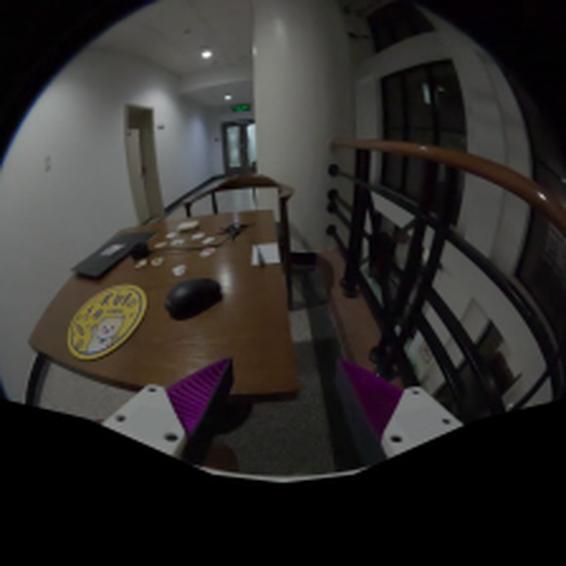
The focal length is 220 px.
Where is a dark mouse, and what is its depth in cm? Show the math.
Location: (193, 299)
Edges: (186, 280), (199, 311)
Span in pixels = √((199 - 186)² + (311 - 280)²) = 34 px
Physical span ≈ 5.7 cm
Distance = focal length × physical span / span in pixels = 220 × 5.7 / 34 = 36.9 cm
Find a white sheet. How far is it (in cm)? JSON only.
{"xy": [264, 253], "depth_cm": 52.3}
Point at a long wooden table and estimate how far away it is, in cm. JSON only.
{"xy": [241, 317], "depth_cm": 34.7}
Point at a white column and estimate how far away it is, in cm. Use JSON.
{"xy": [299, 102], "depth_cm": 115.9}
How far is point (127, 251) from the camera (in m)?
0.562
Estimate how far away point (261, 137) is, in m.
1.513
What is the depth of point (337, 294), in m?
1.433
